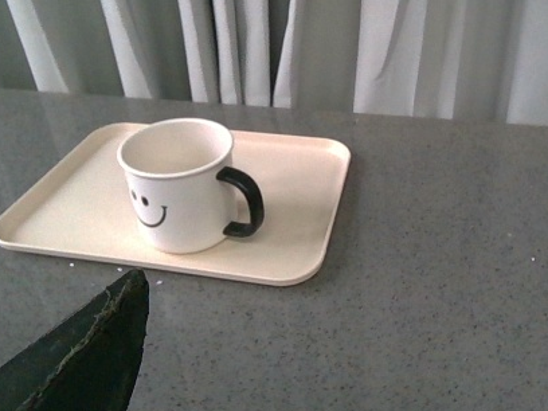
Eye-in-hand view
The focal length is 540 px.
Operator: Tell me if the point at 433,317 is nearer to the camera than 0.21 metres.
Robot: No.
Operator: closer one? the point at 249,46 / the point at 472,379
Reply in plain English.
Robot: The point at 472,379 is nearer the lens.
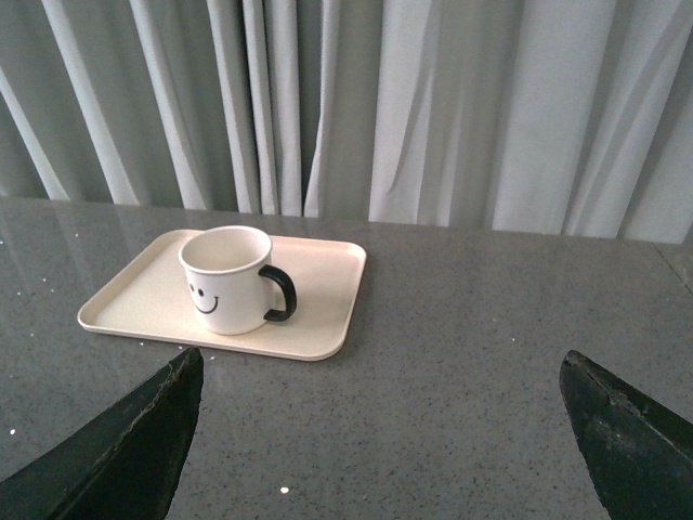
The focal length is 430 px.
Operator: Tell me if the point at 138,122 is nearer to the camera than 1 metre.
Robot: Yes.
Operator: closer one? the point at 607,416 / the point at 122,246
Reply in plain English.
Robot: The point at 607,416 is nearer the lens.
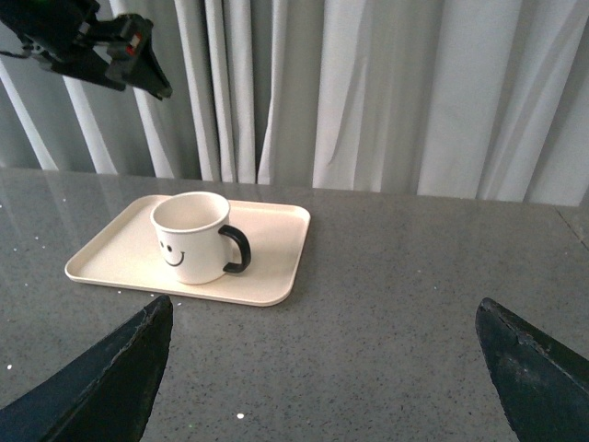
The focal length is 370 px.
Operator: Tell me if the point at 370,69 is nearer to the camera than 0.75 metres.
Robot: Yes.
Operator: closer one? the point at 87,243 / the point at 127,79
Reply in plain English.
Robot: The point at 127,79 is nearer the lens.
